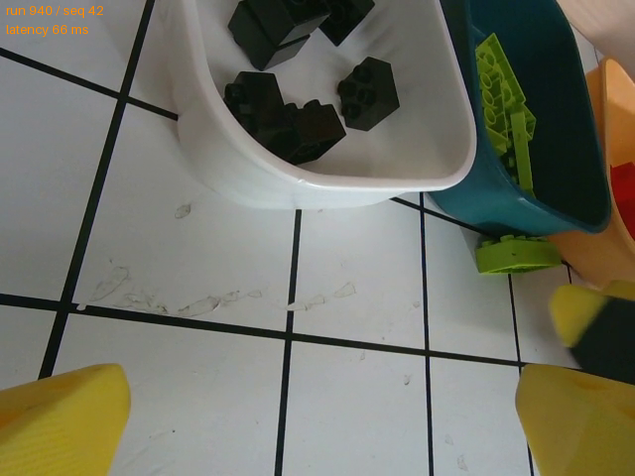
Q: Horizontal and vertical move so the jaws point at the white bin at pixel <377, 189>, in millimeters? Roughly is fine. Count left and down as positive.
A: [-25, -17]
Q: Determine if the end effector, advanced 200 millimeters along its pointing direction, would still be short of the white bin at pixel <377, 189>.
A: no
